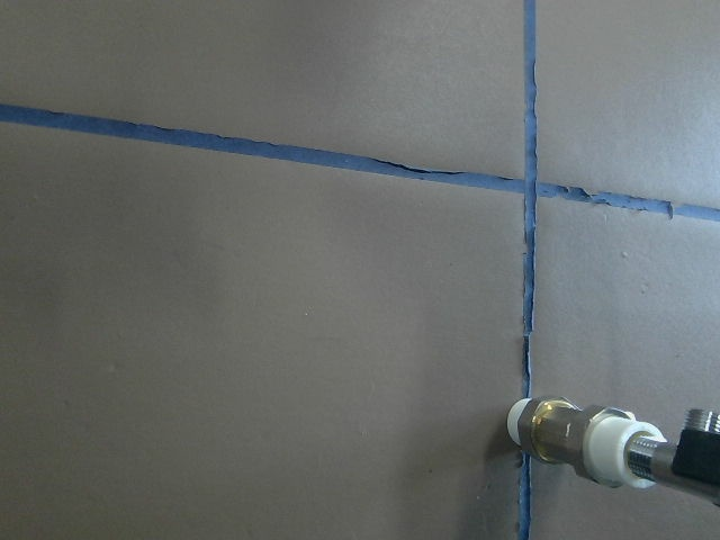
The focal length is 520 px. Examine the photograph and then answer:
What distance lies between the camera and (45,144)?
291 millimetres

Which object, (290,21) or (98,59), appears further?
(290,21)

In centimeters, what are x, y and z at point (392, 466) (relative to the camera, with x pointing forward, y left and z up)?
(32.6, -2.0, -12.0)

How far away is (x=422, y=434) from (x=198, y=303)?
0.16m

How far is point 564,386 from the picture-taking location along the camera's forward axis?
0.36m

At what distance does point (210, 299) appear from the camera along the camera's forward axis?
307 millimetres

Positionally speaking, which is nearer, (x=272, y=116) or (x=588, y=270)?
(x=272, y=116)

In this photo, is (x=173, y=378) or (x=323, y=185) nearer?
(x=173, y=378)

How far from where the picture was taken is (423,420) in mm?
334

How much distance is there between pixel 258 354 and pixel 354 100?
17.5 cm

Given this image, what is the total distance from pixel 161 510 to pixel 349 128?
253 mm

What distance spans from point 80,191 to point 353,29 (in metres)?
0.20

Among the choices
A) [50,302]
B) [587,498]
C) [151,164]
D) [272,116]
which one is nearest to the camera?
[50,302]

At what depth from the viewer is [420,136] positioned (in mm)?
355

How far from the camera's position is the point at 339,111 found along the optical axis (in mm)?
340

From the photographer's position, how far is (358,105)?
0.34 meters

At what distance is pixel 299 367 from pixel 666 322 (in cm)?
28.0

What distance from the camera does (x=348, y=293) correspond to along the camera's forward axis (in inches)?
12.99

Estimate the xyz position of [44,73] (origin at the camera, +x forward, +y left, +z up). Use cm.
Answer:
(29.4, 17.9, 11.3)

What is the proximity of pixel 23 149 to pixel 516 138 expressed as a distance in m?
0.31

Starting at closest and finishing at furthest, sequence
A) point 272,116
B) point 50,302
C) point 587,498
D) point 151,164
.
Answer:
point 50,302 < point 151,164 < point 272,116 < point 587,498

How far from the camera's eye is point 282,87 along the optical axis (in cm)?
33.2

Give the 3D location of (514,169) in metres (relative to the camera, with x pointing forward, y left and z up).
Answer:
(0.372, -0.110, 0.074)
